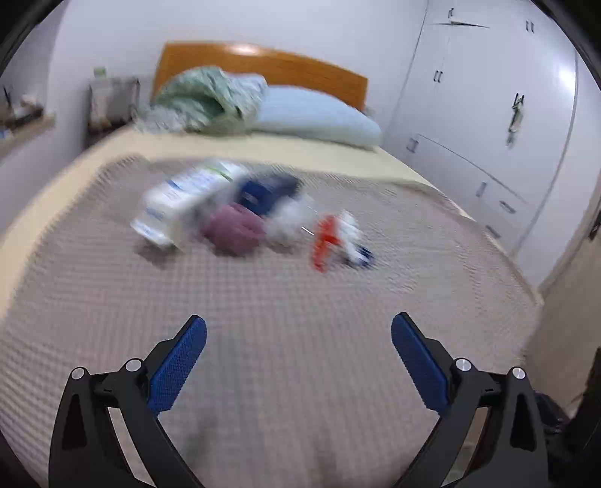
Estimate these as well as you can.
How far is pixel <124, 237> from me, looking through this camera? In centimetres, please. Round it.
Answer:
29 cm
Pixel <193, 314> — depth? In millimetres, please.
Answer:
238 mm
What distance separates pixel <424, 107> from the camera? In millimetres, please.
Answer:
1554 mm
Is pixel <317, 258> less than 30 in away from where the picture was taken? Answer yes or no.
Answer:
yes
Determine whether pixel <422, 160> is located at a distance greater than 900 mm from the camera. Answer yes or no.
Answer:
yes
